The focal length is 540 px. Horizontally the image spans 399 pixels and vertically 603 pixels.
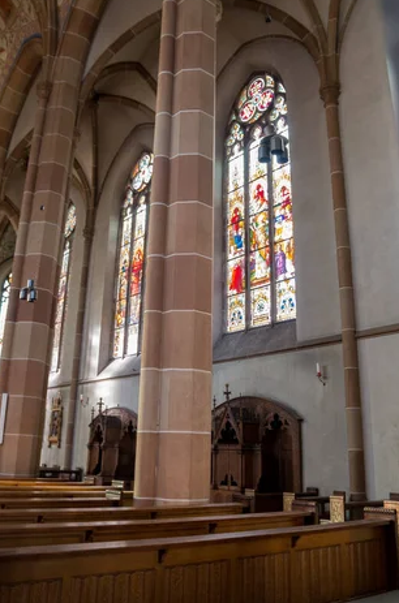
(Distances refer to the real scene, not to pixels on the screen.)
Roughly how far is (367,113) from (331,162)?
3.56 feet

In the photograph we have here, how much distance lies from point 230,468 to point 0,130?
10297 mm

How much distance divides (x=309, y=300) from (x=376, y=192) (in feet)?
7.84

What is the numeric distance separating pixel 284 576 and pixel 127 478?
11.5 m

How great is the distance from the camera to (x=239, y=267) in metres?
12.7

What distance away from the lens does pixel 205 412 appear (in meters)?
6.28

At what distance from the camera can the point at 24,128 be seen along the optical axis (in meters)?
14.3

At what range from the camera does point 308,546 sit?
3.69 meters

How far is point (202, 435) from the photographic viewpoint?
6.19 meters

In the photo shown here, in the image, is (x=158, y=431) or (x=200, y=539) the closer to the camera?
(x=200, y=539)

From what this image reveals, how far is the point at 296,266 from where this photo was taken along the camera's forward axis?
36.3 feet

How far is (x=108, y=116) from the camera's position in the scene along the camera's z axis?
1684 cm

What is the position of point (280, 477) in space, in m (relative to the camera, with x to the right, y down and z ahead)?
(1.55, 3.35, 10.63)

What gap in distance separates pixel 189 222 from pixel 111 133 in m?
11.9

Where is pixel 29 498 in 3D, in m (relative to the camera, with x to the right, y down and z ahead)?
(-1.76, 2.03, 5.67)

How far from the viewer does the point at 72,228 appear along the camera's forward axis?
64.1ft

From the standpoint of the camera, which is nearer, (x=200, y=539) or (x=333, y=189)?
(x=200, y=539)

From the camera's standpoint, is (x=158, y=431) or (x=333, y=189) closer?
(x=158, y=431)

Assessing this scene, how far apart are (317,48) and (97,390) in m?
10.9

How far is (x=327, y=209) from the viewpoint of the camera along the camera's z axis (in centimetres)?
1075

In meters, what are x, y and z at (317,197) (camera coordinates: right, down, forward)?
(2.41, -2.14, 11.00)

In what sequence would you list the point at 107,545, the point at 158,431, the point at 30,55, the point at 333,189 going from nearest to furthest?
1. the point at 107,545
2. the point at 158,431
3. the point at 333,189
4. the point at 30,55

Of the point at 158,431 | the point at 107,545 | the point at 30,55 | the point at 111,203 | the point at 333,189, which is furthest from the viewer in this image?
the point at 111,203
